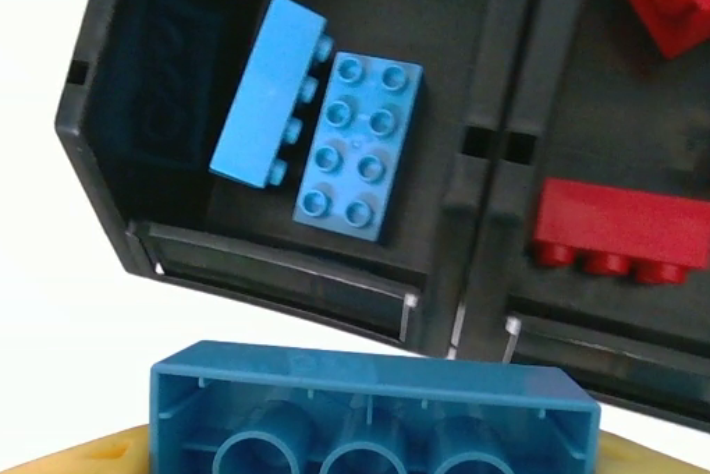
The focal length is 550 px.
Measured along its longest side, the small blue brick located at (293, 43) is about 6.4 centimeters.
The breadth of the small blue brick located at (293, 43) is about 2.0 centimeters.
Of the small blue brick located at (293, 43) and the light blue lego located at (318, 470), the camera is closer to the light blue lego.
